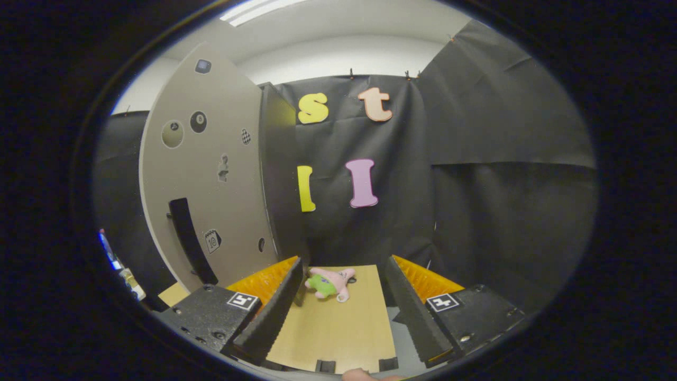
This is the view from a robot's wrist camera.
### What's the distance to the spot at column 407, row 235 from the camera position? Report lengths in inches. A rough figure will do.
Approx. 40 inches

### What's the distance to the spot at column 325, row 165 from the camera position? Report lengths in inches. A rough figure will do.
Approx. 39 inches

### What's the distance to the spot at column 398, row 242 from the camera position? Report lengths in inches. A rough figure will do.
Approx. 40 inches

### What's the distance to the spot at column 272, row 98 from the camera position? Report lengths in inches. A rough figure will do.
Approx. 18 inches

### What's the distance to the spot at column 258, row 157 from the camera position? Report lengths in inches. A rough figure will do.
Approx. 17 inches

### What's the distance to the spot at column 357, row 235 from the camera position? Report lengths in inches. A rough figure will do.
Approx. 41 inches

